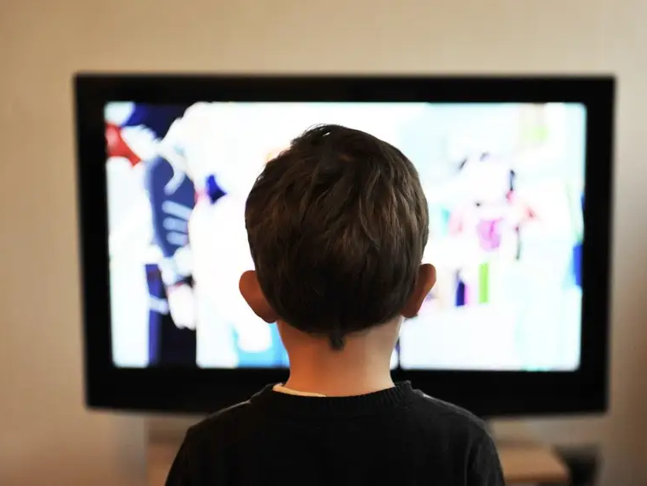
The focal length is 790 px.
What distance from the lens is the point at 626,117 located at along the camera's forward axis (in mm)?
1644

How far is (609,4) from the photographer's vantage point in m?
1.62

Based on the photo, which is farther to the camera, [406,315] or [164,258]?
[164,258]

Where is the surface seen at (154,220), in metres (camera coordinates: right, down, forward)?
(-0.30, -0.04, 1.44)

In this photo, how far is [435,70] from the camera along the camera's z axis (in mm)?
1640

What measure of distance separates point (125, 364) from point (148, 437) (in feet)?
1.03

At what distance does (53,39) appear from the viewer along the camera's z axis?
1.65 m

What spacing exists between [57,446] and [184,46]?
35.6 inches

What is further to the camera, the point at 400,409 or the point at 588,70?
the point at 588,70

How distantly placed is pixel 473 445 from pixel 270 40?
109 centimetres

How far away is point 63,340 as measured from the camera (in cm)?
172

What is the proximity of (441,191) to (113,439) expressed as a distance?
0.92 metres

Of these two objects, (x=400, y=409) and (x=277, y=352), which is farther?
(x=277, y=352)

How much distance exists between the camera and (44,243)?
1693 mm

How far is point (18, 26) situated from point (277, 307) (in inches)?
44.5

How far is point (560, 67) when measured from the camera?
164 cm

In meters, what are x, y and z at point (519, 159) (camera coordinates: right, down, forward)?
(0.35, -0.15, 1.39)

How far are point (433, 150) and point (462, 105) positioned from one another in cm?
9

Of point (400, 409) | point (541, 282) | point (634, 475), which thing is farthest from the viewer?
point (634, 475)

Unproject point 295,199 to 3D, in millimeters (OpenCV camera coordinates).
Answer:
(-27, -42, 765)

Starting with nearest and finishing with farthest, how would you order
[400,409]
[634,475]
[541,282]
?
[400,409] → [541,282] → [634,475]

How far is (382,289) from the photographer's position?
0.79 metres

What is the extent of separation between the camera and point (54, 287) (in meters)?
1.71
